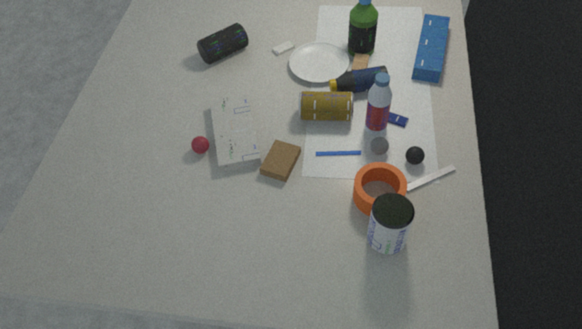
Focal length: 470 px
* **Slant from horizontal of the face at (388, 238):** 90°
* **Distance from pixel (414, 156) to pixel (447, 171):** 8 cm
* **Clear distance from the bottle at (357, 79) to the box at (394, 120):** 6 cm
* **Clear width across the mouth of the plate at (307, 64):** 14 cm
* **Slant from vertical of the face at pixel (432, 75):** 0°
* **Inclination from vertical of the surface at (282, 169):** 90°
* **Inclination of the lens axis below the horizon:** 54°
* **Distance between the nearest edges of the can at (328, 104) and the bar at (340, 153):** 7 cm
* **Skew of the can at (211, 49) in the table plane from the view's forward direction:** 59°
